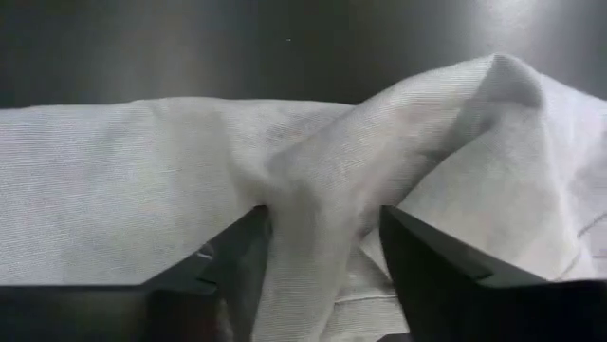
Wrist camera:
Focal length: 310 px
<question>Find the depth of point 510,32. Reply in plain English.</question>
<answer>Seen from the camera, point 510,32 lies at a depth of 6.4 in.</answer>
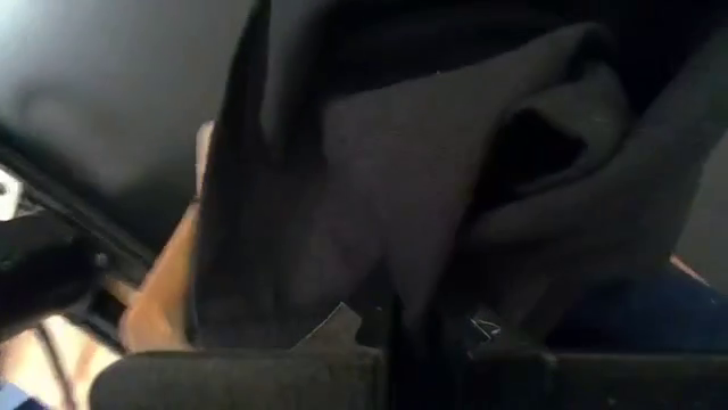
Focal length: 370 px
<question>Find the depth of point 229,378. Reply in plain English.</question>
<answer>Seen from the camera, point 229,378 lies at a depth of 1.4 in.</answer>
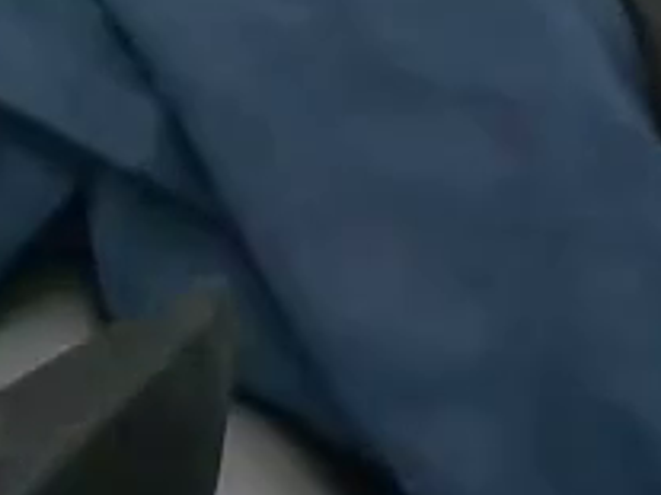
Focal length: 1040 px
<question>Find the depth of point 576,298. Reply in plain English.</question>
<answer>Seen from the camera, point 576,298 lies at a depth of 6.2 in.</answer>
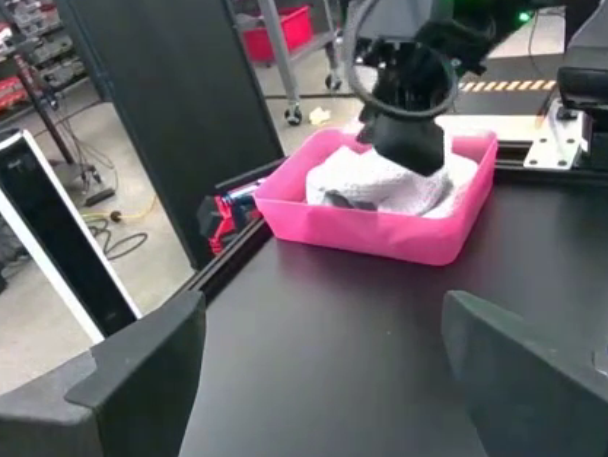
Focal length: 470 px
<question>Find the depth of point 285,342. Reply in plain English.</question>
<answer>Seen from the camera, point 285,342 lies at a depth of 18.5 in.</answer>
